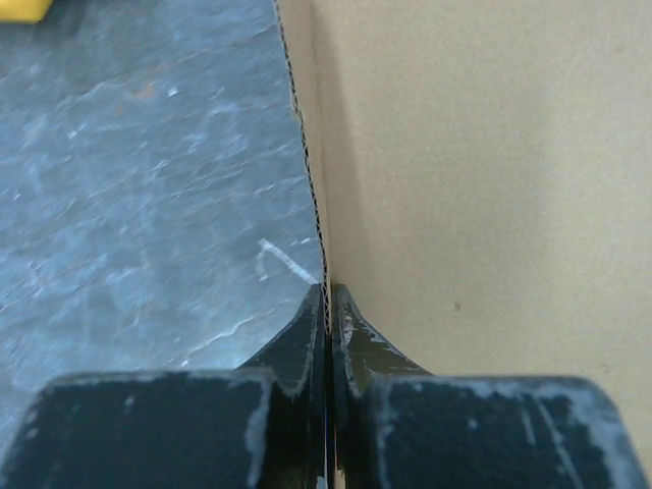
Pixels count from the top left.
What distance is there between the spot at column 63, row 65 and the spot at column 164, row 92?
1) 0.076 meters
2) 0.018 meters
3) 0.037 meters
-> 1
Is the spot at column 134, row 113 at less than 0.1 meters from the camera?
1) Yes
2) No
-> 2
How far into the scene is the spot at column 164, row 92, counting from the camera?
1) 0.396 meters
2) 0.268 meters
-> 2
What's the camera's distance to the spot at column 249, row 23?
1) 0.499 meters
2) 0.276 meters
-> 2
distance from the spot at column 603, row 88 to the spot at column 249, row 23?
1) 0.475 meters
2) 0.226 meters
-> 2
